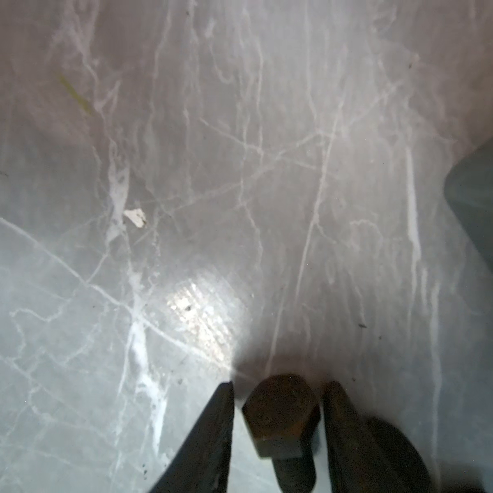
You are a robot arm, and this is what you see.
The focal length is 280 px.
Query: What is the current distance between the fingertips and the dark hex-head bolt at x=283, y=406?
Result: 0.011 metres
